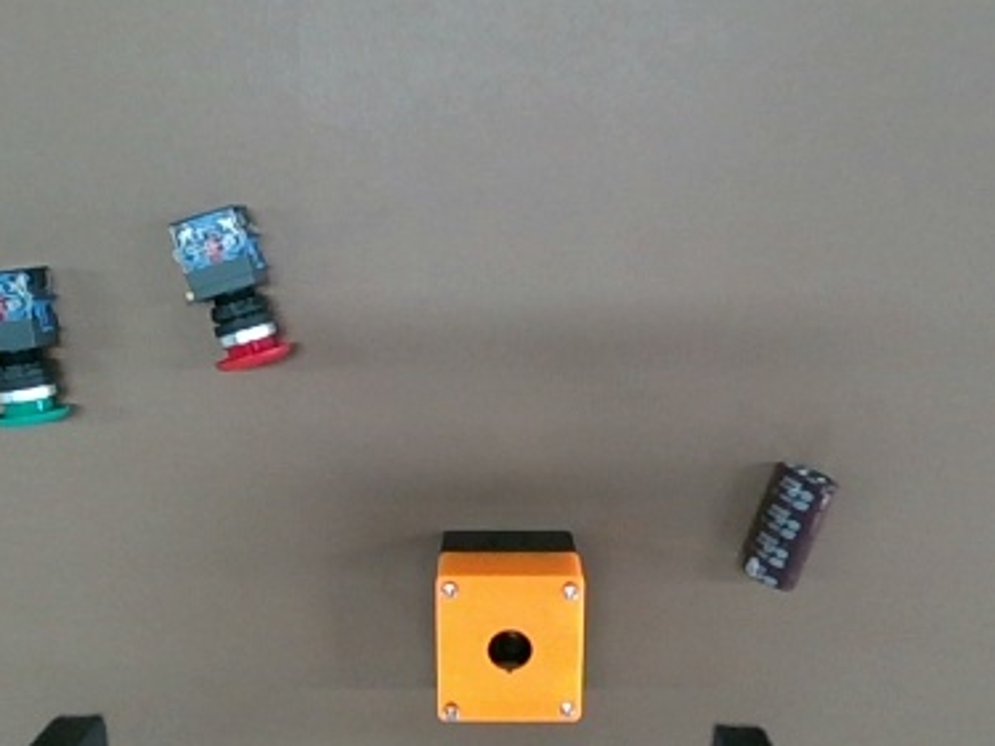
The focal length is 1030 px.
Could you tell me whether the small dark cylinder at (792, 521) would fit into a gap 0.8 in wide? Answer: nope
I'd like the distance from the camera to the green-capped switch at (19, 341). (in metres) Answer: about 0.505 m
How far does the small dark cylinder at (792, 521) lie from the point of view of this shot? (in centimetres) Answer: about 53.0 cm
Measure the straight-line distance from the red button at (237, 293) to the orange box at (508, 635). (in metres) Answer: about 0.220 m
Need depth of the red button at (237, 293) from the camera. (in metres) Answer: about 0.506 m
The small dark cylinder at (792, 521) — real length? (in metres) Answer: about 0.066 m
